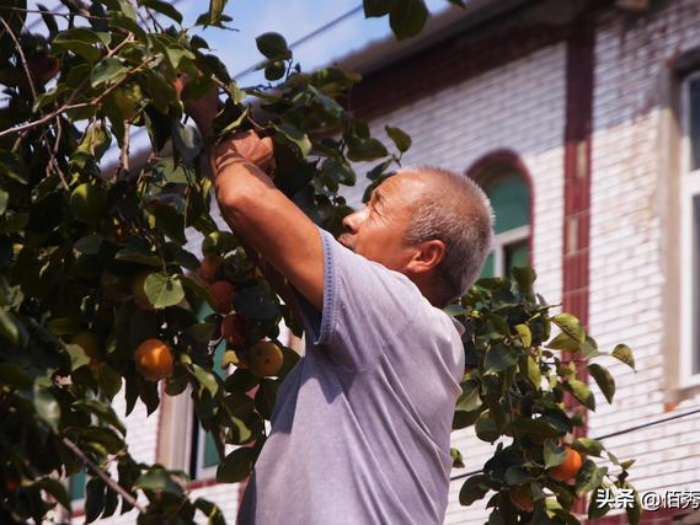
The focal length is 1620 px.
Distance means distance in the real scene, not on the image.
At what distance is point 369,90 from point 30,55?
8000 millimetres

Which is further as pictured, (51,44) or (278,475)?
(51,44)

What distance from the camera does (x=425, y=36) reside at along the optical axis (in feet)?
37.1

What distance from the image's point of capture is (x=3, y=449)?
10.0ft

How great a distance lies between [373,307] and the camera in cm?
332

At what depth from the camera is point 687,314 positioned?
9477 mm

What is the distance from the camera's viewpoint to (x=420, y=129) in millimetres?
11520

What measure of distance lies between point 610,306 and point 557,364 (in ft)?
16.6

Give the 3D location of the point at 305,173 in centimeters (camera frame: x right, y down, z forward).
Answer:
(-10, -20, 374)

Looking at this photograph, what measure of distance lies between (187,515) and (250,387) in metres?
0.98

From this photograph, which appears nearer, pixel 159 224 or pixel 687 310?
pixel 159 224

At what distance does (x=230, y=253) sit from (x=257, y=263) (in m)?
0.22

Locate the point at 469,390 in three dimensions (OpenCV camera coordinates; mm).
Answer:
(332, 356, 4521)

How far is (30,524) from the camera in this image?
10.5ft

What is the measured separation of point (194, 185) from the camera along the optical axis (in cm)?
367

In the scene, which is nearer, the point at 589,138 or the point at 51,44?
the point at 51,44

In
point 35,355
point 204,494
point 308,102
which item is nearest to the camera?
point 35,355

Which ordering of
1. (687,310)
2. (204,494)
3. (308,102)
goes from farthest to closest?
(204,494), (687,310), (308,102)

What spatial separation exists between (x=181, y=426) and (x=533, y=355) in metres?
9.50

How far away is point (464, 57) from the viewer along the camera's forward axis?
11.3 m

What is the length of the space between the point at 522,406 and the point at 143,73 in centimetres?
178

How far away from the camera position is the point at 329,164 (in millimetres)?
3909

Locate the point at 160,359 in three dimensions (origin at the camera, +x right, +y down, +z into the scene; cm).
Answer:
(-40, 21, 347)
